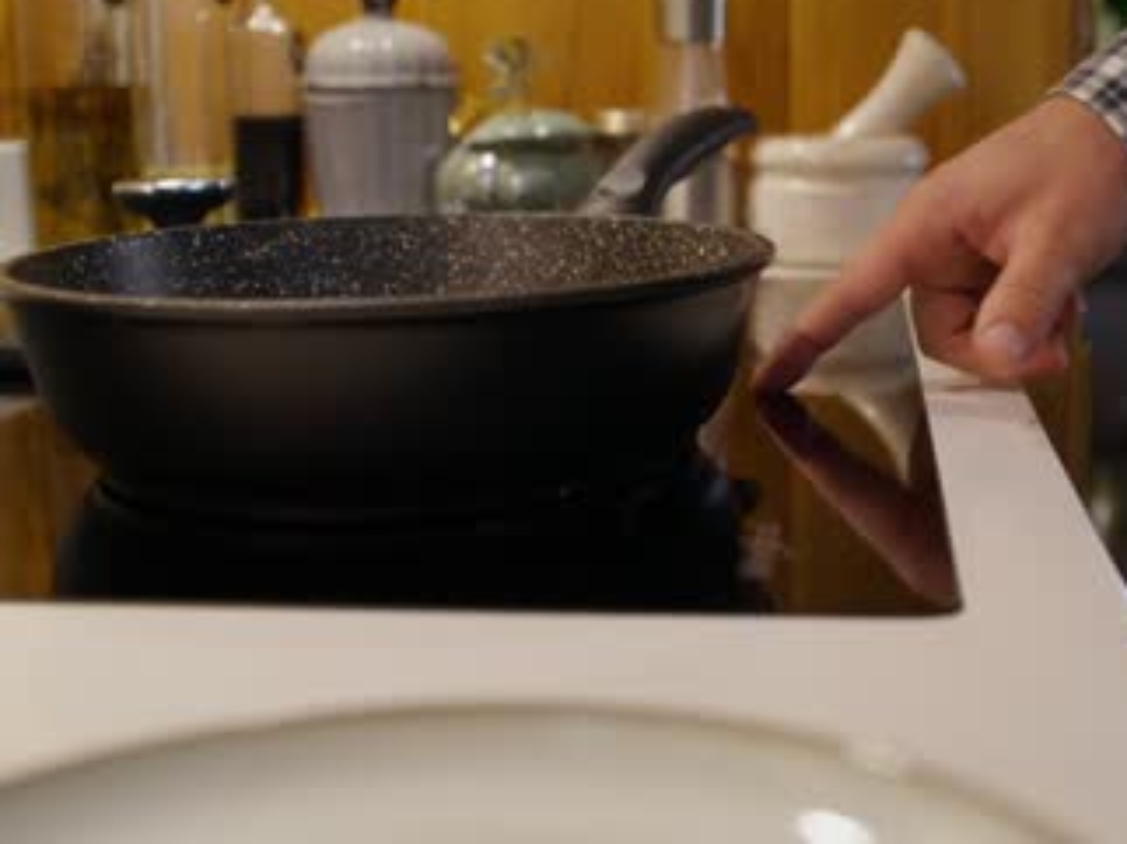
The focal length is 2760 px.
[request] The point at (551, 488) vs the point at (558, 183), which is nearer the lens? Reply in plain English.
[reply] In this photo, of the point at (551, 488) and the point at (558, 183), the one closer to the camera is the point at (551, 488).
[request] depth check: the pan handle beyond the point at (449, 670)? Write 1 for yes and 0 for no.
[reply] 1
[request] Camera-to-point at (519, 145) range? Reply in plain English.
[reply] Along the camera's viewing axis, the point at (519, 145) is 130.8 cm out.
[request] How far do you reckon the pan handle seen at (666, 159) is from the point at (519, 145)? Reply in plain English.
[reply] In the real scene, the pan handle seen at (666, 159) and the point at (519, 145) are separated by 18.3 cm, point to point.
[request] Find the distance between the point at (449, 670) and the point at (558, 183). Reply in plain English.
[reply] Between the point at (449, 670) and the point at (558, 183), the distance is 57.5 cm.
